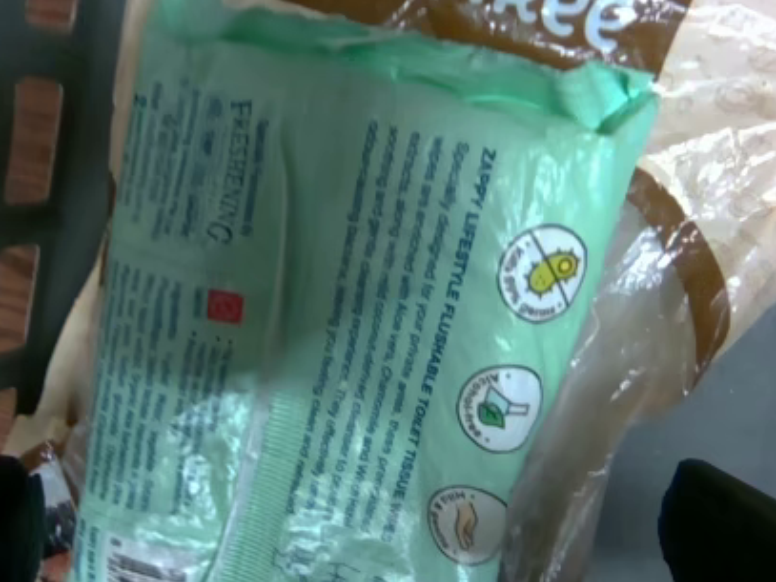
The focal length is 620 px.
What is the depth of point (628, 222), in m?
0.11
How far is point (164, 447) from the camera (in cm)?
10.2
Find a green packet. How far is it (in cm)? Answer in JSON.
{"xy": [374, 178], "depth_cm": 8.4}
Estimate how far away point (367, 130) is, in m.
0.08
